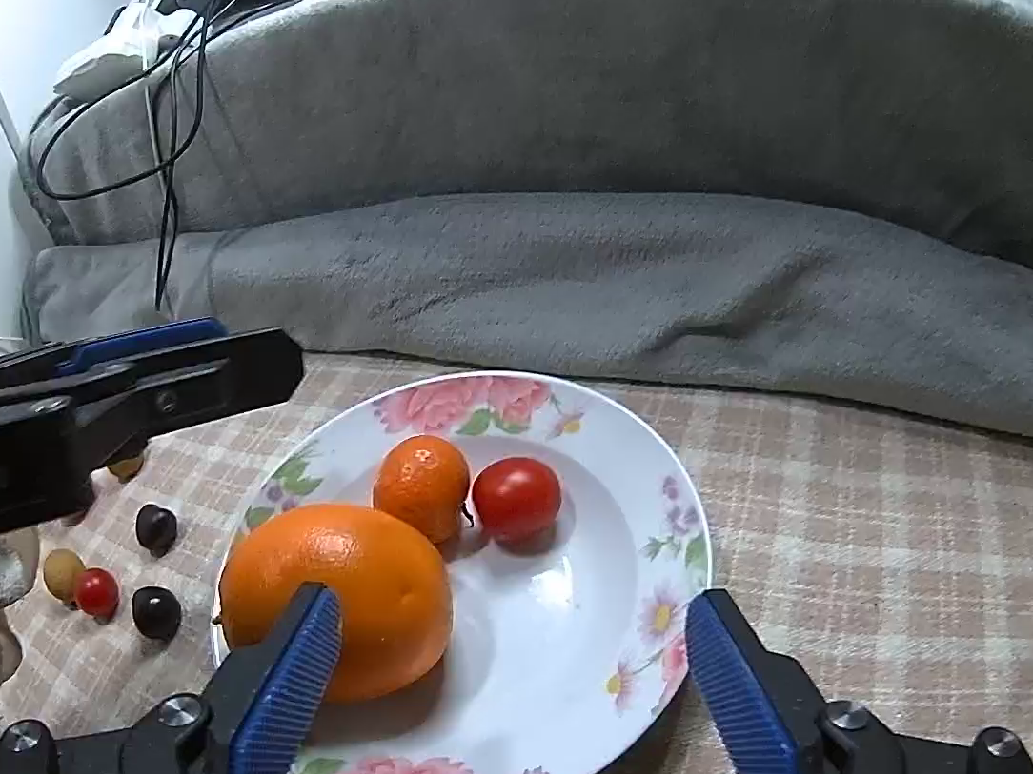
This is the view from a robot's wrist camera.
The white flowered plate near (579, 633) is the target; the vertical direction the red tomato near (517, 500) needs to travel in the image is down.
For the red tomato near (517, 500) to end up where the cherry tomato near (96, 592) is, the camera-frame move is 8 in to the left, 2 in down and 1 in forward.
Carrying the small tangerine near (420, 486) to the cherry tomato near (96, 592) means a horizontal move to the left in the frame.
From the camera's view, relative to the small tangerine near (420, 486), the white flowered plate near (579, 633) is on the right.
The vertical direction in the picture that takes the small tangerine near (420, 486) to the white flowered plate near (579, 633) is down.
